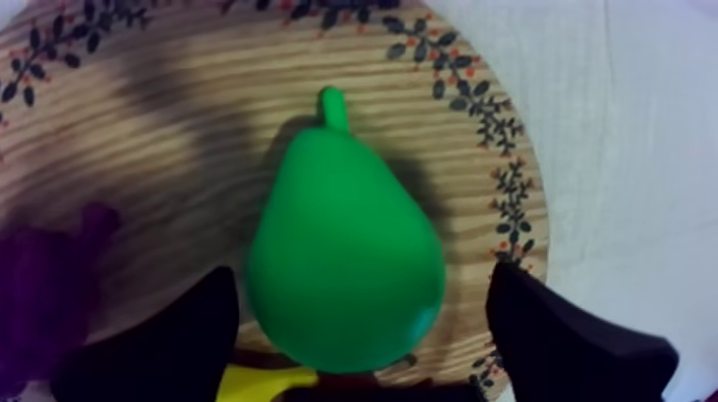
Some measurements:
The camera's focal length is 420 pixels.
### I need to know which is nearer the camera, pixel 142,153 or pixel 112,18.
pixel 112,18

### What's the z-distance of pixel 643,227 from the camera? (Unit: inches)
9.9

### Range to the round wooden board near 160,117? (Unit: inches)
5.7

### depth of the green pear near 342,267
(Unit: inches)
5.0

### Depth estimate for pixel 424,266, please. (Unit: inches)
5.2

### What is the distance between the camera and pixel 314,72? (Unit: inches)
6.1

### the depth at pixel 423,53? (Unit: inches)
6.5

